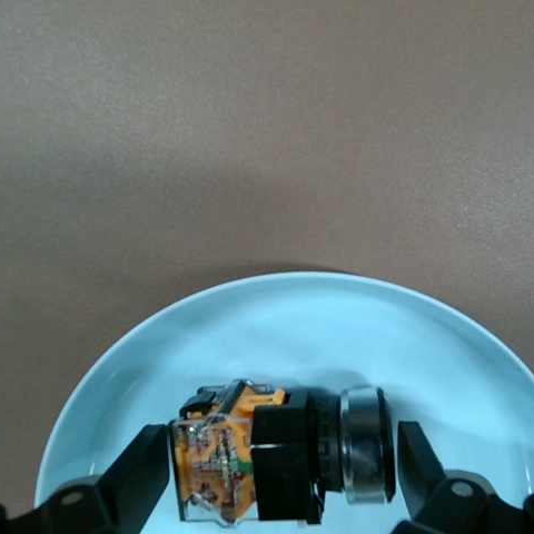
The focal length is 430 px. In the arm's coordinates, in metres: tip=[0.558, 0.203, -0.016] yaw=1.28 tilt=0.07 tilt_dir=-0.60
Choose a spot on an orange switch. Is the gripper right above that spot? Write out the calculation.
Orange switch: at (275, 462)
Spot straight below the gripper: (284, 434)
Error right in the image ~ 0.000 m
Error up in the image ~ 0.011 m (measured in the arm's xy plane; from this camera angle, the point appears below the landing spot)
Image right, in the arm's axes = (cos(yaw), sin(yaw)) = (cos(1.28), sin(1.28)) = (0.287, 0.958)
Image up, in the arm's axes = (-sin(yaw), cos(yaw)) = (-0.958, 0.287)
Move = error right * image right + error up * image up = 0.000 * (0.287, 0.958) + 0.011 * (-0.958, 0.287) = (-0.011, 0.003) m
New position = tip + move = (0.558, 0.203) + (-0.011, 0.003) = (0.547, 0.206) m
Distance to move = sqrt((-0.011)**2 + 0.003**2) = 0.011 m
Lined up (within 0.02 m)? 0.011 < 0.02, so yes
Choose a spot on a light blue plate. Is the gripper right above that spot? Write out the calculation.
Light blue plate: at (319, 323)
Spot straight below the gripper: (284, 434)
Error right in the image ~ 0.013 m
Error up in the image ~ 0.046 m
Image right, in the arm's axes = (cos(yaw), sin(yaw)) = (cos(1.28), sin(1.28)) = (0.287, 0.958)
Image up, in the arm's axes = (-sin(yaw), cos(yaw)) = (-0.958, 0.287)
Move = error right * image right + error up * image up = 0.013 * (0.287, 0.958) + 0.046 * (-0.958, 0.287) = (-0.040, 0.026) m
New position = tip + move = (0.558, 0.203) + (-0.040, 0.026) = (0.518, 0.229) m
Distance to move = sqrt((-0.040)**2 + 0.026**2) = 0.048 m
Lined up (within 0.02 m)? 0.048 >= 0.02, so no
